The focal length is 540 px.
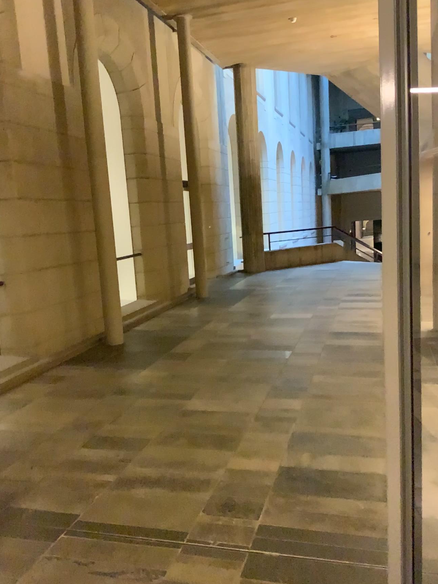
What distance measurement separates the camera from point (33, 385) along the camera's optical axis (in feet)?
16.0

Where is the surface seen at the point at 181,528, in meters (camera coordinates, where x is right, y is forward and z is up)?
(-0.18, 2.59, -1.13)

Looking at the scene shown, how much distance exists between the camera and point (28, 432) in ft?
12.8

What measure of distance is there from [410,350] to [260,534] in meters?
1.42

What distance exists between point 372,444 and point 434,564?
107 centimetres

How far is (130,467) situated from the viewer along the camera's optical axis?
3.26 meters

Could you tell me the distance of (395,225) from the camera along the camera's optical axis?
140 centimetres

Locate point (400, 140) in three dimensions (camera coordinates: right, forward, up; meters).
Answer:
(0.44, 1.32, 0.37)

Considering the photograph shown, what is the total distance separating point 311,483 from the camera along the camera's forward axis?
294 cm

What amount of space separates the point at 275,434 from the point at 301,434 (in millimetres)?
167

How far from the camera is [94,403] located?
4393mm

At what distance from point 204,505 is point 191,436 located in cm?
89

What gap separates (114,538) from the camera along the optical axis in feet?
8.34

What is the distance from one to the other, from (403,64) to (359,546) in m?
1.99

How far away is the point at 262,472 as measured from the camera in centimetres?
310

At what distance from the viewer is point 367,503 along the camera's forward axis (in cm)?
272

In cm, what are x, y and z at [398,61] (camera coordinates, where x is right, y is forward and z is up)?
(42, 128, 54)
